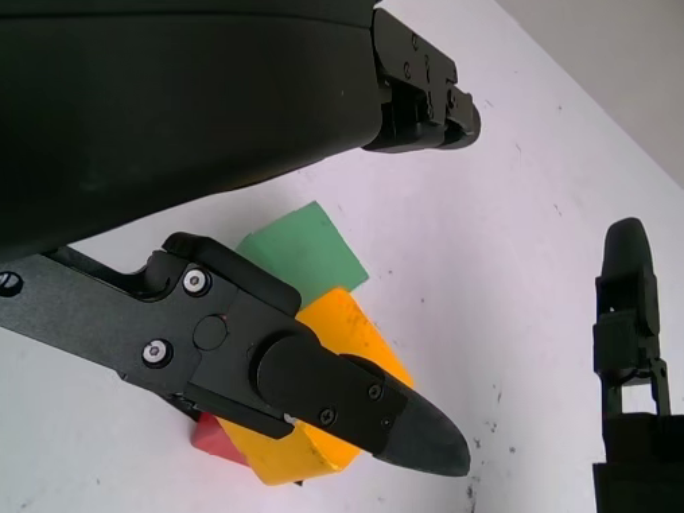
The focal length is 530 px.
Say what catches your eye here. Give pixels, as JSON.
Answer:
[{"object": "green block", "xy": [302, 249]}, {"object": "yellow block", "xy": [352, 333]}]

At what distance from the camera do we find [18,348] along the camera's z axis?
21.8 centimetres

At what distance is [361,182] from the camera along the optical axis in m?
0.37

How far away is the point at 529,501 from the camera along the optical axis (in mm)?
338

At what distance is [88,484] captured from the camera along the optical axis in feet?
0.70

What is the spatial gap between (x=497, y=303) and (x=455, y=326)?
0.05 m

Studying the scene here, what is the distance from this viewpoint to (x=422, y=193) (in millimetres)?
398

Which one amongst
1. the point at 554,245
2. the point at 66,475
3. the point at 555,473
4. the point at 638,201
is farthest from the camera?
the point at 638,201

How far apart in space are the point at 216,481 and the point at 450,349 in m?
0.18

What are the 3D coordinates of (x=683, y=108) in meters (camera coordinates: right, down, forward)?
(0.383, -0.166, 0.590)

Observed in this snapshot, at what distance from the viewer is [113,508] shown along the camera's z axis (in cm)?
21.7

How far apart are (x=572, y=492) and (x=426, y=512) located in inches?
5.20

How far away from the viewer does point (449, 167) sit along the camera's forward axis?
1.410ft

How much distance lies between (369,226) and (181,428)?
0.18 meters

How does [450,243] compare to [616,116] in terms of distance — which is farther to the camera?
[616,116]

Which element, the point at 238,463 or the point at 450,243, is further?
the point at 450,243

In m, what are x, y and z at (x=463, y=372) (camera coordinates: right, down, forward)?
(0.081, 0.077, 0.352)

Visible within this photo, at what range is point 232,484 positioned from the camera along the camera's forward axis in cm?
24.6
